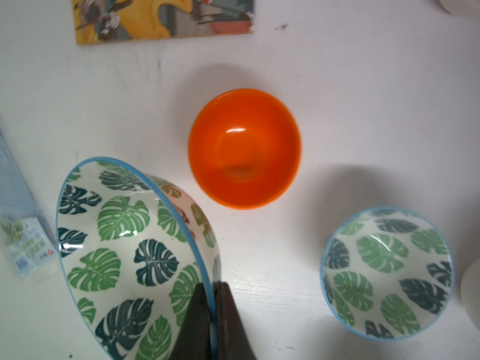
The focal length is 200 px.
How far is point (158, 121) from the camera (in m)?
0.263
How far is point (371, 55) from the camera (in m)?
0.240
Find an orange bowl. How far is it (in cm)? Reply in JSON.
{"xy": [244, 136], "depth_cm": 24.3}
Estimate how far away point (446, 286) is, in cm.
18.2
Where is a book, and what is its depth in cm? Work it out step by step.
Pixel: (108, 20)
Edge pixels: (74, 22), (253, 22)
Apparent size = 253 − 74 = 179 px
True size ≈ 22.9 cm
Distance = focal length × true size ÷ apparent size = 200 × 22.9 ÷ 179 = 25.6 cm
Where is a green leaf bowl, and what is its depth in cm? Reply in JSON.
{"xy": [388, 273], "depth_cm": 21.9}
